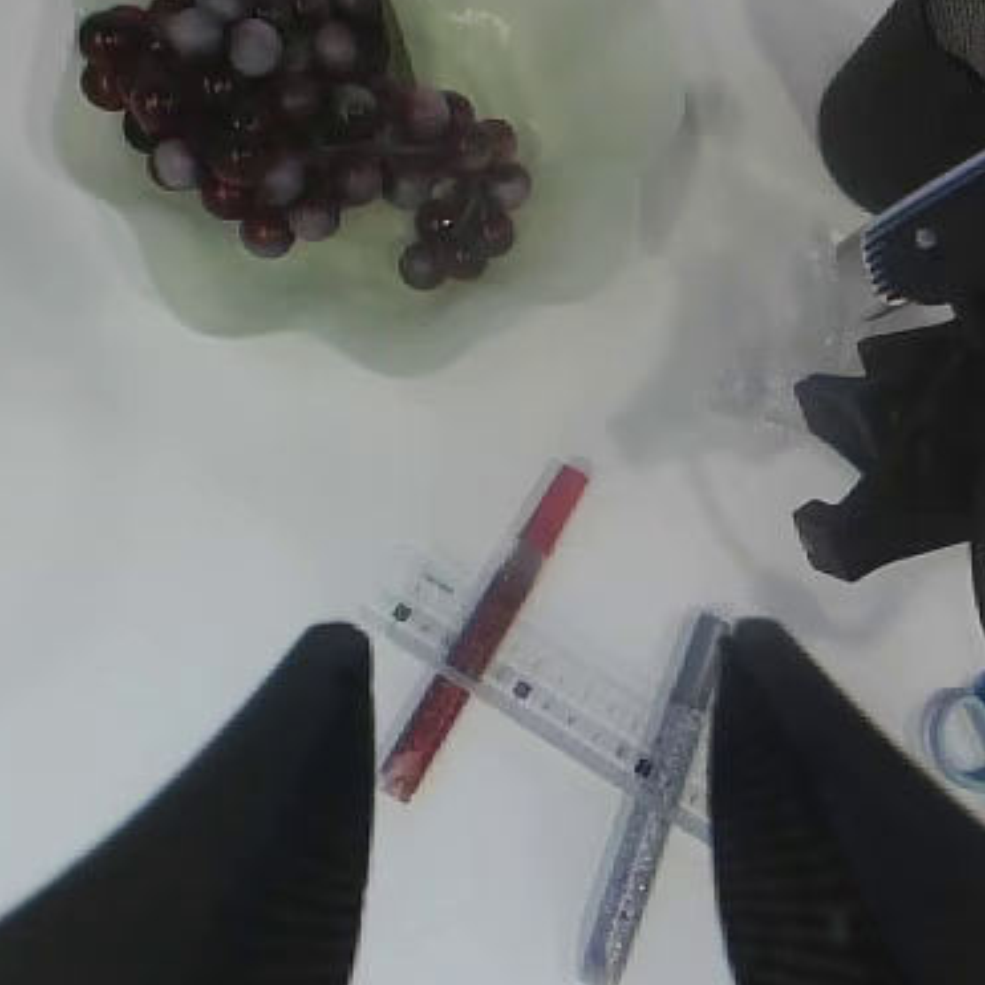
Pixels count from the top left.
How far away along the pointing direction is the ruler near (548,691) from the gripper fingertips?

Around 29.3 cm.

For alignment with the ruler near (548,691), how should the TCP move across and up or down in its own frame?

0.5 cm to the right and 20.3 cm down.

